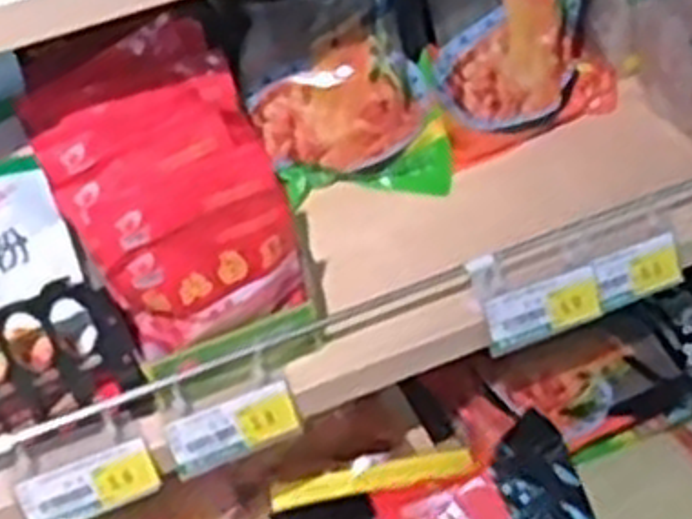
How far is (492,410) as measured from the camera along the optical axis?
94.3cm

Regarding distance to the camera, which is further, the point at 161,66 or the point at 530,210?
the point at 530,210

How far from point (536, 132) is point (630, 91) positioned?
0.09 m

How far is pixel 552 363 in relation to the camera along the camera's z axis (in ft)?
3.16

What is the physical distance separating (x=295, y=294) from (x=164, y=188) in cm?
10.5

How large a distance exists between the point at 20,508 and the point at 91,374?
0.09 metres

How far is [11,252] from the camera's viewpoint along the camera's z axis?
747 mm

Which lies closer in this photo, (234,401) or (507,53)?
(234,401)

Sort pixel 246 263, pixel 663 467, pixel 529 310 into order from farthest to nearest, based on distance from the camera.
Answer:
pixel 663 467, pixel 529 310, pixel 246 263

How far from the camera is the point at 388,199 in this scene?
2.921 feet

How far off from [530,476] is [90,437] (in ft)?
0.92

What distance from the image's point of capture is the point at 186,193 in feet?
2.44

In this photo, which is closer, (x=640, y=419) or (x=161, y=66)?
(x=161, y=66)

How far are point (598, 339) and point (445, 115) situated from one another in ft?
0.74

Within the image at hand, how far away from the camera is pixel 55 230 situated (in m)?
0.75

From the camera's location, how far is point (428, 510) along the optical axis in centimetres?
60.6

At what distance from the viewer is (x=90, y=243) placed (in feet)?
2.40

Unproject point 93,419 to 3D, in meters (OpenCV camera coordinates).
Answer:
(-0.149, 0.095, 0.761)

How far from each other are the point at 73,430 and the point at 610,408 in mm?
396

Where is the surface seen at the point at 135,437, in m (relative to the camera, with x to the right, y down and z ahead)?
(-0.126, 0.108, 0.772)

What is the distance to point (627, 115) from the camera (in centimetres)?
92.1

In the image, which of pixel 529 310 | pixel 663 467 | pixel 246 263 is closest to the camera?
pixel 246 263

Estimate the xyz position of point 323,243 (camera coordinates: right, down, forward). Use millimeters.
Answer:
(-15, -11, 871)
